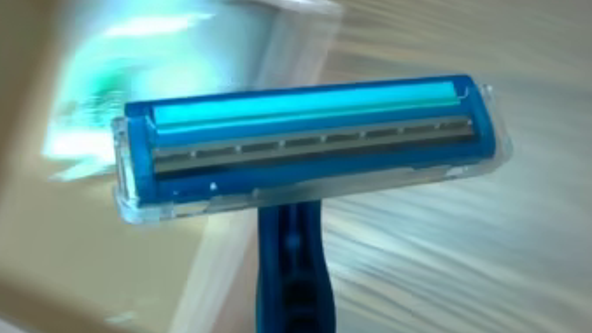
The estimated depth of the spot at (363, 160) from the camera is 7.8 cm.
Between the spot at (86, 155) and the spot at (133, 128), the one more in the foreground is the spot at (133, 128).
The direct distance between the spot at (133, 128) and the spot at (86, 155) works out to 30.4 cm.
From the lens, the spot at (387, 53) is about 34.9 cm away.
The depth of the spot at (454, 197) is 32.5 cm.
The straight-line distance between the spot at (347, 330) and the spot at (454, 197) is 9.7 cm.
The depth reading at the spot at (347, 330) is 31.8 cm.
